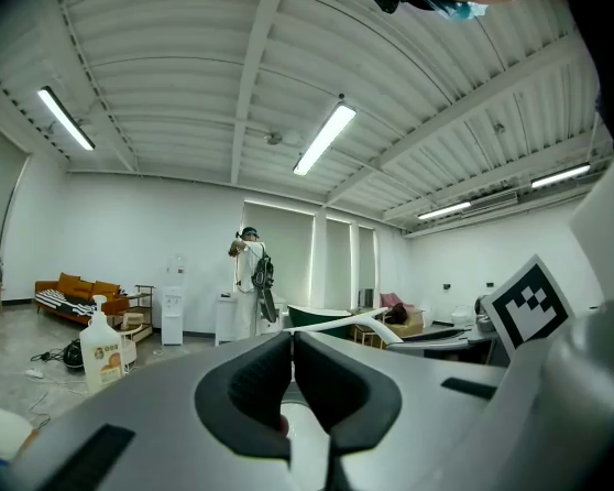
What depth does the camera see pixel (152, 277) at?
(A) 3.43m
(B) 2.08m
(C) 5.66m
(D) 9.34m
B

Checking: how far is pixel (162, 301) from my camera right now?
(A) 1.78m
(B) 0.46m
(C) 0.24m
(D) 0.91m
A

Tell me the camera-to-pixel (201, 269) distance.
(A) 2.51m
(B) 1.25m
A

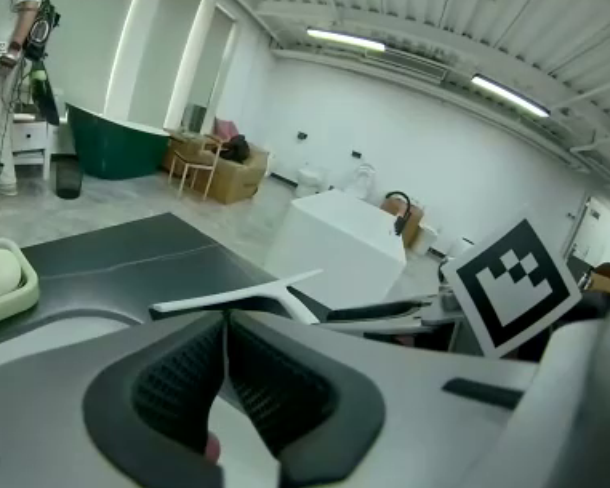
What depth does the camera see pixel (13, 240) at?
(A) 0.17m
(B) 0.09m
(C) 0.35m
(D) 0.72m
D

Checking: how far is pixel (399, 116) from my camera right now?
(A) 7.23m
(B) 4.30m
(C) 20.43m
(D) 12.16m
B

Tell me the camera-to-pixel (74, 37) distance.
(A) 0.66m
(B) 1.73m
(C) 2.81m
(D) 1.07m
D

